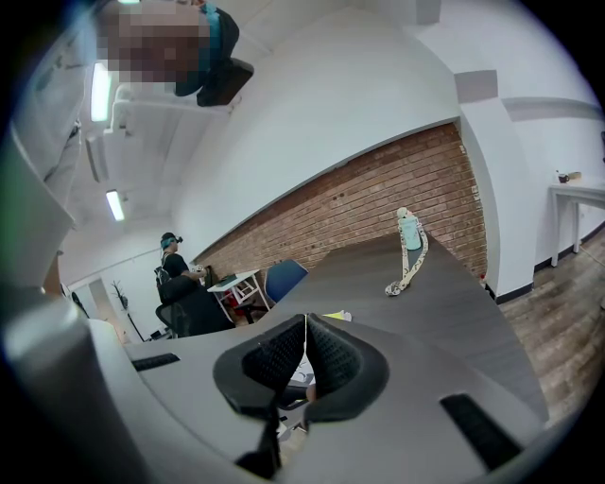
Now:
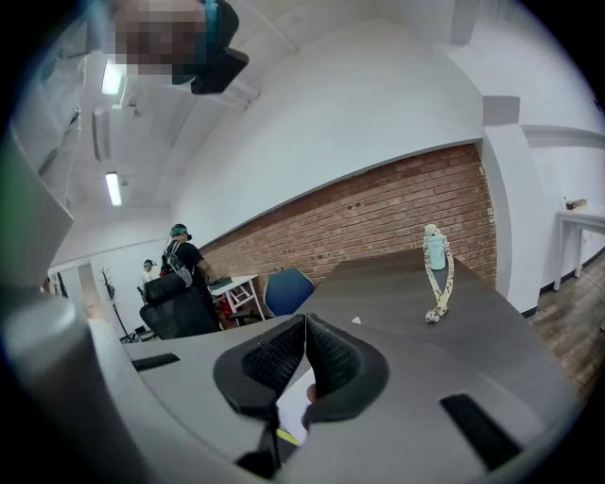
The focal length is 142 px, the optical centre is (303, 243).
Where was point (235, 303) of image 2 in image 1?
[241, 297]
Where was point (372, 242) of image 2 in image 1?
[359, 229]
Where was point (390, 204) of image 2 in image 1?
[372, 191]
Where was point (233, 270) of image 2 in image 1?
[237, 267]
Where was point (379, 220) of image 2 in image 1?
[363, 207]
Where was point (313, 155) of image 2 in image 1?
[295, 153]
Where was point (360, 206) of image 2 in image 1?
[344, 196]
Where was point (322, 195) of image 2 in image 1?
[309, 189]
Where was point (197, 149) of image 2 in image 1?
[189, 157]
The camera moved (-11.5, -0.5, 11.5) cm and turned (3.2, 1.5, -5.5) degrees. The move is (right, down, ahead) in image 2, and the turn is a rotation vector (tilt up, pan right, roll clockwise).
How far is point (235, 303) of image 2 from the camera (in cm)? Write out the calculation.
Match in image 1: (241, 297)
Lens distortion: too large to triangulate
Depth by eye ≈ 180.3 cm
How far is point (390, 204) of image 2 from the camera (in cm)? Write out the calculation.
Match in image 1: (372, 191)
Lens distortion: too large to triangulate
Depth by eye ≈ 104.9 cm
